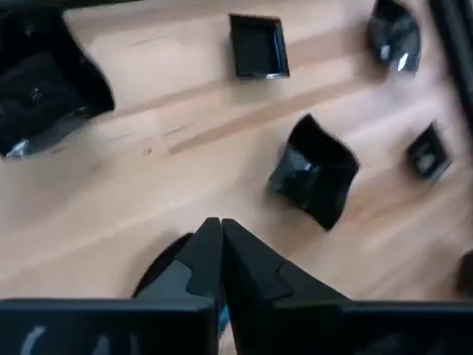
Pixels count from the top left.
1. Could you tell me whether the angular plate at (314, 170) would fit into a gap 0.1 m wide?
yes
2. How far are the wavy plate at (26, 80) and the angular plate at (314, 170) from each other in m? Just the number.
0.275
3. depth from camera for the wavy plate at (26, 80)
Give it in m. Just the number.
0.230
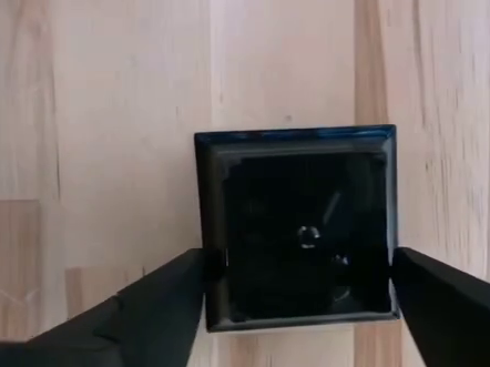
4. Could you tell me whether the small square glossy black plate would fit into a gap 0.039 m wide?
no
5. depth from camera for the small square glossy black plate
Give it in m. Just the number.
0.099
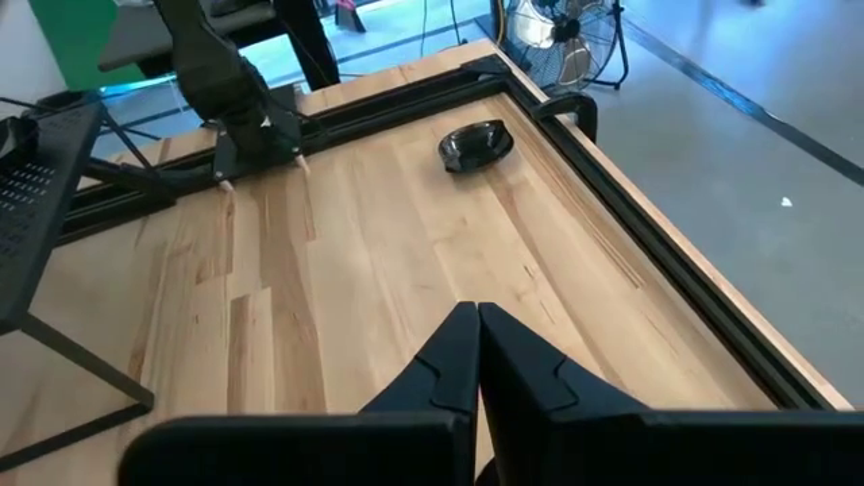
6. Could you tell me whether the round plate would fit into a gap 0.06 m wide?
no
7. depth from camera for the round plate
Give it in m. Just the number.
0.534
